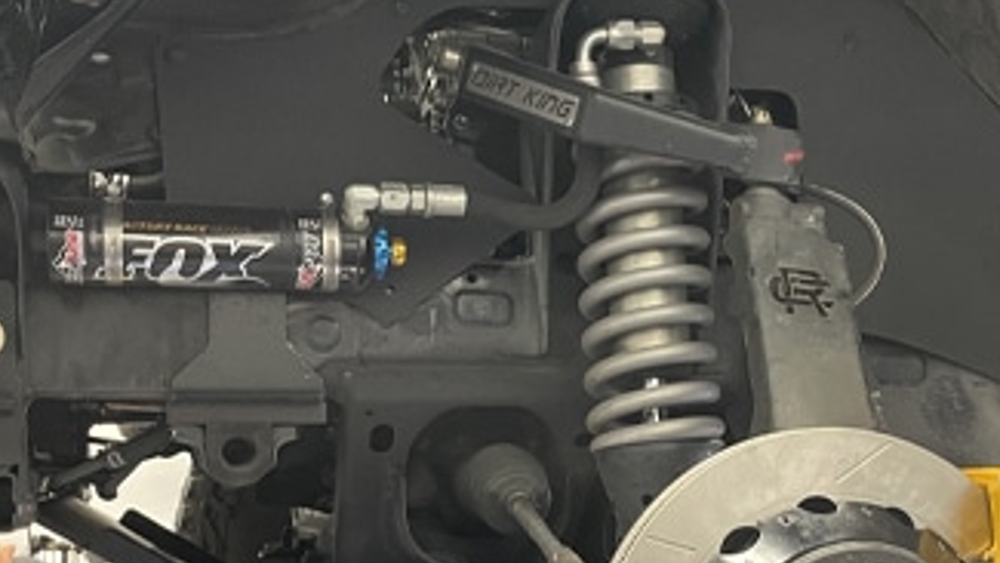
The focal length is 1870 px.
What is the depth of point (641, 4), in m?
1.66
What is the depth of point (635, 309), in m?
1.56
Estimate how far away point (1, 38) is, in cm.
157.4
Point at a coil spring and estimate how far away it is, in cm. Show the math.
Pixel: (647, 306)
Endpoints: (641, 155), (650, 444)
Size in the image = sqrt((650 - 641)**2 + (444 - 155)**2) = 289 px
Real size ~ 24.3 cm
Depth = focal length * real size / size in the image = 1870 * 24.3 / 289 = 157.2 cm
